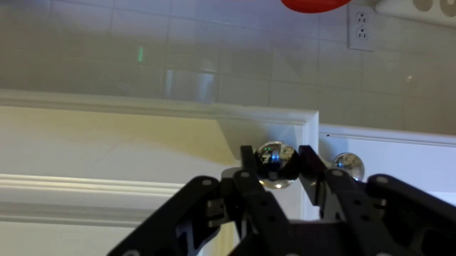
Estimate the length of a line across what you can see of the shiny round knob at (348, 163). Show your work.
Physical span ≈ 3.1 cm
Opposite edges: (336, 156), (364, 172)
Span in pixels = √((364 − 336)² + (172 − 156)²) = 32 px
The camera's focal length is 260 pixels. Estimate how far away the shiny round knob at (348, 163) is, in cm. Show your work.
Depth = focal length × physical span ÷ span in pixels = 260 × 3.1 ÷ 32 = 25.2 cm
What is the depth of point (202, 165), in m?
0.213
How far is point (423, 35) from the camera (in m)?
0.688
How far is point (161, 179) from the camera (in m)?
0.212
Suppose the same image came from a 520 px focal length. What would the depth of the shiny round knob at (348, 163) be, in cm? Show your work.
Depth = focal length × physical span ÷ span in pixels = 520 × 3.1 ÷ 32 = 50.4 cm
